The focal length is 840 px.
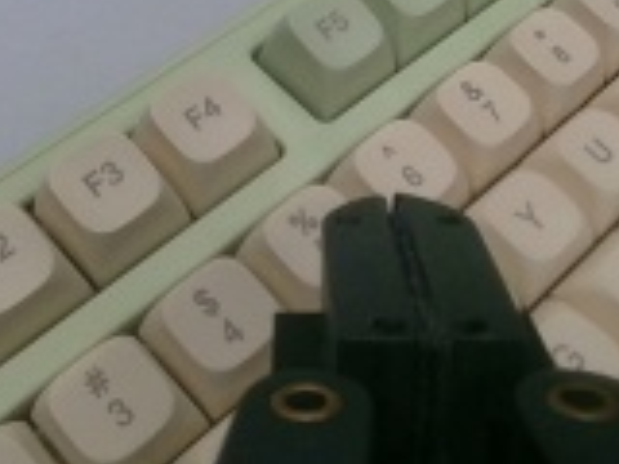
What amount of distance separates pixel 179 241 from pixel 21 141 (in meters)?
0.064

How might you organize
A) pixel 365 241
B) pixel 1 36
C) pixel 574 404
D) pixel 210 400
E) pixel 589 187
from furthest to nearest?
1. pixel 1 36
2. pixel 589 187
3. pixel 210 400
4. pixel 365 241
5. pixel 574 404

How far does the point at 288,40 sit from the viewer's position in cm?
14.2

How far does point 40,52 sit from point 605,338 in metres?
0.135

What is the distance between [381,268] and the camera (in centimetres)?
8.8

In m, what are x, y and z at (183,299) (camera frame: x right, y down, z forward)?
(-0.018, 0.010, 0.118)

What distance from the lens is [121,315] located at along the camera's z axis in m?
0.123

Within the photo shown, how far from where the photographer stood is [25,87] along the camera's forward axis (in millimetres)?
183

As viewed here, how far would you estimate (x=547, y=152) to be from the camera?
0.459 ft

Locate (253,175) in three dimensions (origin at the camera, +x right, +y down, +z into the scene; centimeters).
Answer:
(-0.9, -0.9, 13.7)

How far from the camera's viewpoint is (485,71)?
142mm

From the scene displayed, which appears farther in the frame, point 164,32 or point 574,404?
point 164,32

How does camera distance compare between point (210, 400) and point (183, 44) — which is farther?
point (183, 44)

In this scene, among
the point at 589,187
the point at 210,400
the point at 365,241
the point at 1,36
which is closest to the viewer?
the point at 365,241

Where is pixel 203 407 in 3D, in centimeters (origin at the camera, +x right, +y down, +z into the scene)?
(-1.5, 2.4, 11.7)

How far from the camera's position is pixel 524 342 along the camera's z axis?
77 millimetres

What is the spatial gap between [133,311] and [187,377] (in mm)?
15

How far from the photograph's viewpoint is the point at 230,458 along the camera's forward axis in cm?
6.5

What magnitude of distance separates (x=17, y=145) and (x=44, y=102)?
0.012 meters

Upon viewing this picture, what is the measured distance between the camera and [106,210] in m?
0.123

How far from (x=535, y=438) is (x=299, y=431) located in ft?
0.061

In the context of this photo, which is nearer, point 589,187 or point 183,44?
point 589,187
